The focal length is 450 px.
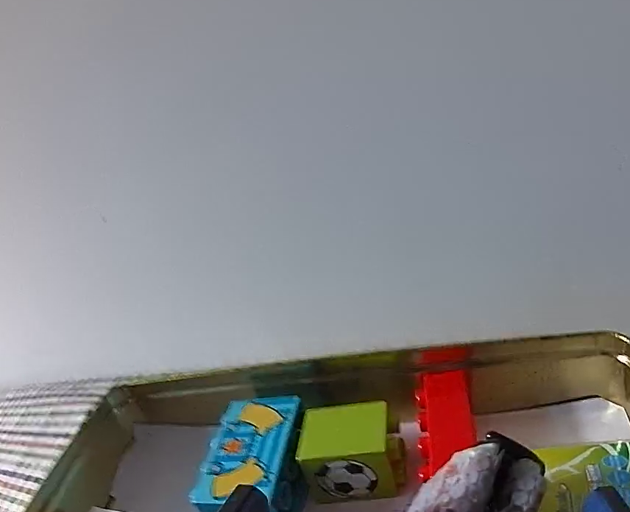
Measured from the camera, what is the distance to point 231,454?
18.1 centimetres

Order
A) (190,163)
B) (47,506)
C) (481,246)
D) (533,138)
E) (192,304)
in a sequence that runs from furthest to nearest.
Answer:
(192,304), (190,163), (481,246), (533,138), (47,506)

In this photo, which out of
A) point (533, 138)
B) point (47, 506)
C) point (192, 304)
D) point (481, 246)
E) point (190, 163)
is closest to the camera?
point (47, 506)

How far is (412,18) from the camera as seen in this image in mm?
210

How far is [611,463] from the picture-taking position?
0.113m

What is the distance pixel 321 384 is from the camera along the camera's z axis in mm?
211

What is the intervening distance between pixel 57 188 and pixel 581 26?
35.8 centimetres

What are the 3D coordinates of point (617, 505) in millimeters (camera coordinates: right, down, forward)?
(65, 52, 71)

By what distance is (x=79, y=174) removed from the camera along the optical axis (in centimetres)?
30.4

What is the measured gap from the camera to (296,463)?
181 millimetres

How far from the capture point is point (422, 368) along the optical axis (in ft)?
0.642

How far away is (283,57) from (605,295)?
23.1 cm

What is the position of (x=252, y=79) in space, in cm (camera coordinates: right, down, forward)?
(-3.9, -10.2, 24.5)

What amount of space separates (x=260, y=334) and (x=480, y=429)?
0.550 ft

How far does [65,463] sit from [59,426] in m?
0.147

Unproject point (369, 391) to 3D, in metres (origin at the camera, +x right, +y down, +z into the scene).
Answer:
(0.025, 0.064, 0.205)

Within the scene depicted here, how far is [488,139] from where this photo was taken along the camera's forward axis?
0.220m

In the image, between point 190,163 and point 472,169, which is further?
point 190,163

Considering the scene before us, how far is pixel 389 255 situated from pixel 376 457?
5.06 inches

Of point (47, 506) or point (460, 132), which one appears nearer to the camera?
point (47, 506)

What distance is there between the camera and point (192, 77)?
0.255 meters

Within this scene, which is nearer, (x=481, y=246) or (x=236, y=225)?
(x=481, y=246)

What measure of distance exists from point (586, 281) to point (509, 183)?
75mm
